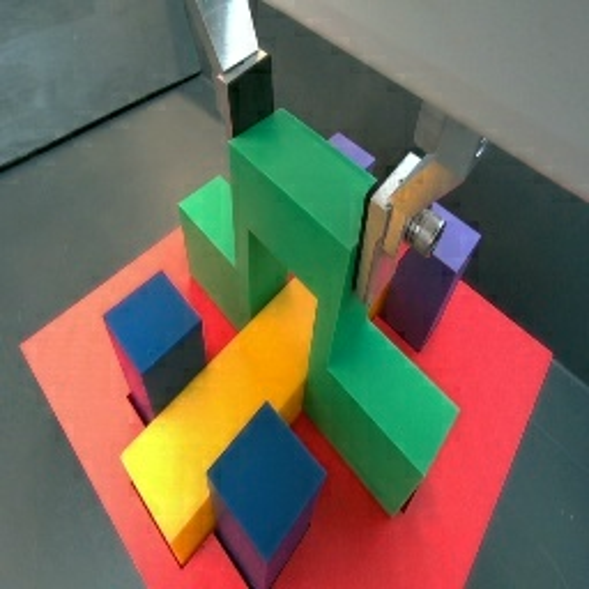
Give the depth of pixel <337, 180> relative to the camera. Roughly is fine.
Approx. 13 centimeters
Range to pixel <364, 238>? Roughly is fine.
Approx. 11 centimeters
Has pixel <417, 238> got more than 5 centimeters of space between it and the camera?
Yes
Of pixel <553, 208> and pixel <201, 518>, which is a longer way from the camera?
Pixel <553, 208>
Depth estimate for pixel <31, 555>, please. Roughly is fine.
Approx. 20 centimeters
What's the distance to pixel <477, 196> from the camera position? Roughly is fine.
Approx. 30 centimeters
